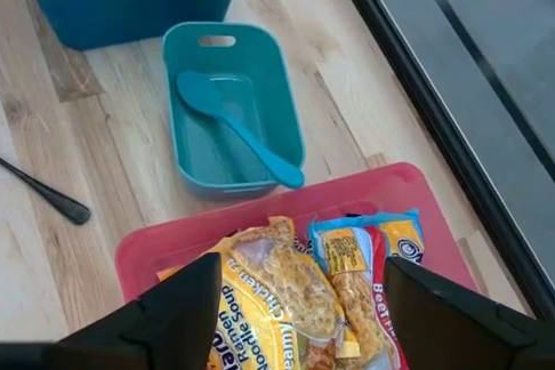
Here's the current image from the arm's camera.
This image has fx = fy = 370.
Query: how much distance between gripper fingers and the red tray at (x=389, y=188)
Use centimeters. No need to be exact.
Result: 25 centimeters
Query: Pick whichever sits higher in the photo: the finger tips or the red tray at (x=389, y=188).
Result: the red tray at (x=389, y=188)
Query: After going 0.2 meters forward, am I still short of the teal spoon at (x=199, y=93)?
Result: yes
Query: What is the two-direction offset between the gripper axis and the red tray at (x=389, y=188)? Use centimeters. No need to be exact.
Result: right: 10 centimeters and down: 5 centimeters
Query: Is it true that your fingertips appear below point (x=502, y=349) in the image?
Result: no
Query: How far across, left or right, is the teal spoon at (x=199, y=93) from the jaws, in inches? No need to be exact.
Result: left: 3 inches
